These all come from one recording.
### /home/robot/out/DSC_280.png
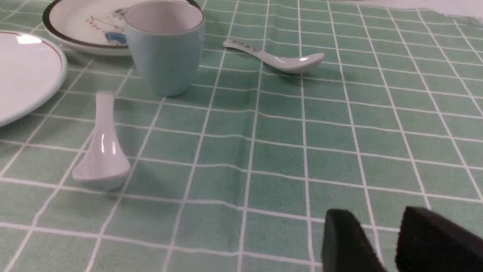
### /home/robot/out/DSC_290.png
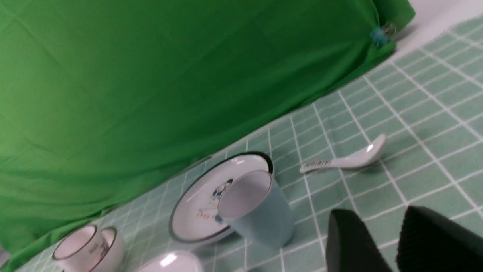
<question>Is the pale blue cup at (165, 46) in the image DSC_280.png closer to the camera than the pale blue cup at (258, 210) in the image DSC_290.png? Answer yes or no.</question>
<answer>Yes.</answer>
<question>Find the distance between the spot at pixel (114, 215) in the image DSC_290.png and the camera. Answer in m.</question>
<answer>0.774</answer>
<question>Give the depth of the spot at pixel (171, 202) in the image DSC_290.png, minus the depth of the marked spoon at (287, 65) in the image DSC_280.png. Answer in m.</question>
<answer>0.249</answer>
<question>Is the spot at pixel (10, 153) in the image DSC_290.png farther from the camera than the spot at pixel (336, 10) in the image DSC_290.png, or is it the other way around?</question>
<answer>spot at pixel (10, 153) in the image DSC_290.png</answer>
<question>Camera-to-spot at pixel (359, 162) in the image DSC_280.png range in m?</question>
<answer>0.330</answer>
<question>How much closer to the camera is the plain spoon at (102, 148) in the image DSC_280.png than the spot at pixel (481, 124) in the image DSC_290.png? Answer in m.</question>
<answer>0.080</answer>
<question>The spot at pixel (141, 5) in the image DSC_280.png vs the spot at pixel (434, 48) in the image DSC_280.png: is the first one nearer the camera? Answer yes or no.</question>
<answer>Yes.</answer>
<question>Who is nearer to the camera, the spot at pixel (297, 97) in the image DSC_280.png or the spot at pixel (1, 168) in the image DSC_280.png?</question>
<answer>spot at pixel (1, 168) in the image DSC_280.png</answer>
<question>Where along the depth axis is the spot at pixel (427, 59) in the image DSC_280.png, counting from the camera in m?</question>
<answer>0.483</answer>
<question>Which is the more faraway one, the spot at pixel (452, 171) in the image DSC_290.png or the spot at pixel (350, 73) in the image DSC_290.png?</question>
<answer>spot at pixel (350, 73) in the image DSC_290.png</answer>
